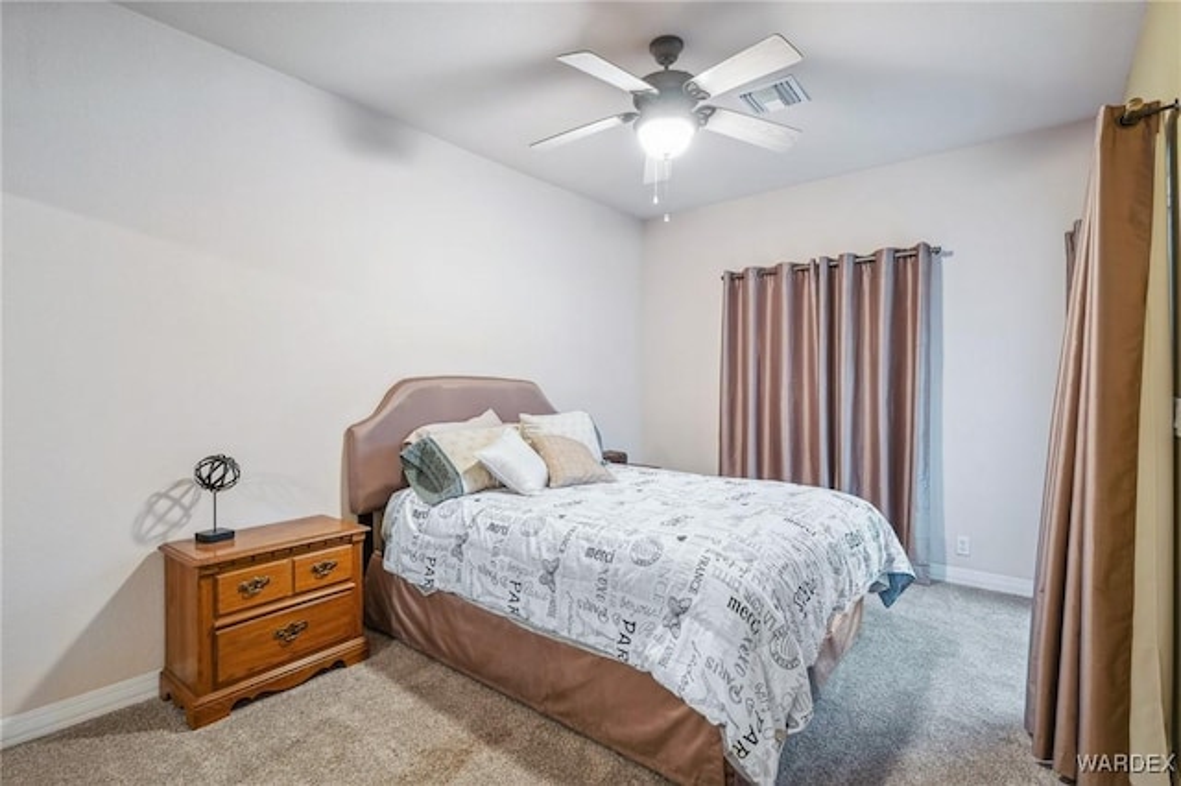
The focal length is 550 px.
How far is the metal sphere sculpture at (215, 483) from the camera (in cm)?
239.8
